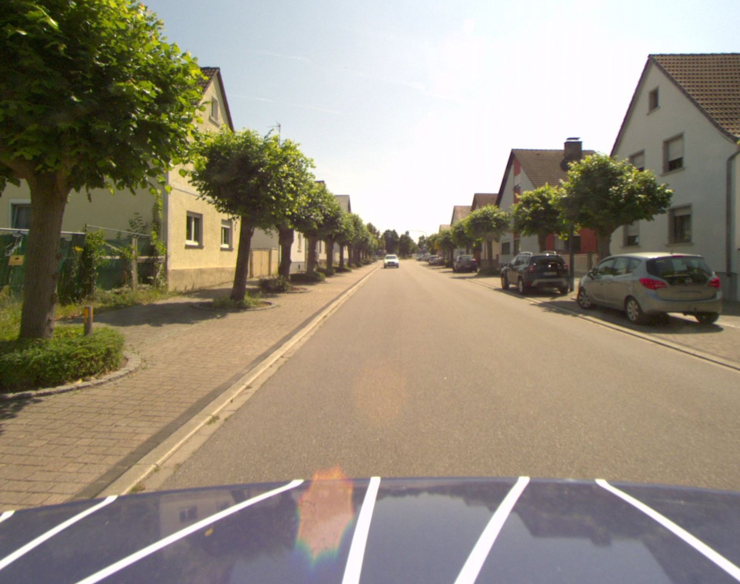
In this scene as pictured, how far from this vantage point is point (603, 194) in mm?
13794

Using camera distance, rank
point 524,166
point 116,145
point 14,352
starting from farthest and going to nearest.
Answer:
point 524,166, point 14,352, point 116,145

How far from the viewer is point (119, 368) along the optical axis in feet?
19.6

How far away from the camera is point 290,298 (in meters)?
16.0

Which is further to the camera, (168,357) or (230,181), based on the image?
(230,181)

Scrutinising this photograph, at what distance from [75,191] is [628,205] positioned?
14055mm

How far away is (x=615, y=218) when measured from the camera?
1311cm

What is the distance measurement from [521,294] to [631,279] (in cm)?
732

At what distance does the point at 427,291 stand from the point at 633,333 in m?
10.00

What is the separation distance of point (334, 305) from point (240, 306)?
10.7ft

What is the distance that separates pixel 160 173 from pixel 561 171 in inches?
1298

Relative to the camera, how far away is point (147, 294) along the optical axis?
13586mm

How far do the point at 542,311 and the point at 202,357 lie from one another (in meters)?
9.80

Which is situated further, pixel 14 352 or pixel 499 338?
pixel 499 338

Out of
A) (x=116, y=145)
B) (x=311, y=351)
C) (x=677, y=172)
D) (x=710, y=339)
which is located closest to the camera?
(x=116, y=145)

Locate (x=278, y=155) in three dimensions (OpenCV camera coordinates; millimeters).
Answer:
(-2666, -3989, 12588)

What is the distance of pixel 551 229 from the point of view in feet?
66.8

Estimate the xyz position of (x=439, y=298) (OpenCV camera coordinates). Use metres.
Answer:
(2.60, 0.18, 16.37)

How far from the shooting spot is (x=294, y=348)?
27.1 feet

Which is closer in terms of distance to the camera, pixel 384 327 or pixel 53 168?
pixel 53 168

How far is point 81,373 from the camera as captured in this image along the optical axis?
526 cm

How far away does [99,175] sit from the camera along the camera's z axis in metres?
4.26

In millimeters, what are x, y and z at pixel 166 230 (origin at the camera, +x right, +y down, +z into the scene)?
(-6895, -2143, 14907)
